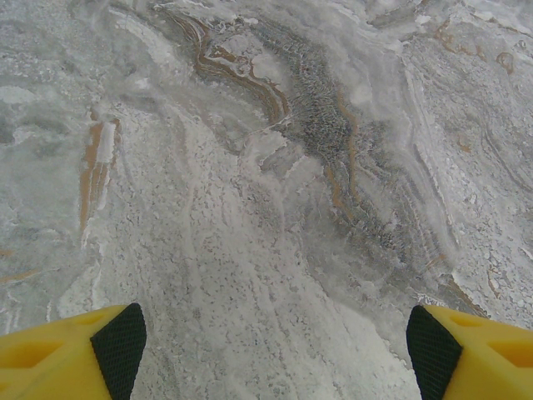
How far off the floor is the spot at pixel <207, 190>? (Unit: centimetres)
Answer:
about 0.0 cm
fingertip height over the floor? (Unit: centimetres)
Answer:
about 5.1 cm
